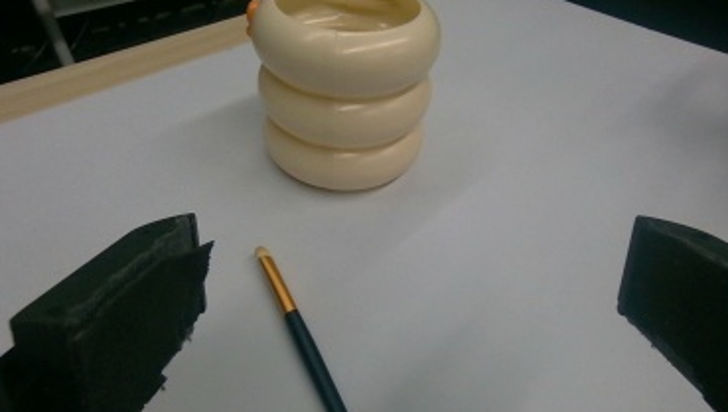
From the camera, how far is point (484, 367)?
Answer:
19.7 cm.
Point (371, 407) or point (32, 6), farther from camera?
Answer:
Point (32, 6).
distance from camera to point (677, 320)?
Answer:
7.2 cm.
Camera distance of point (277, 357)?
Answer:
19.5 cm.
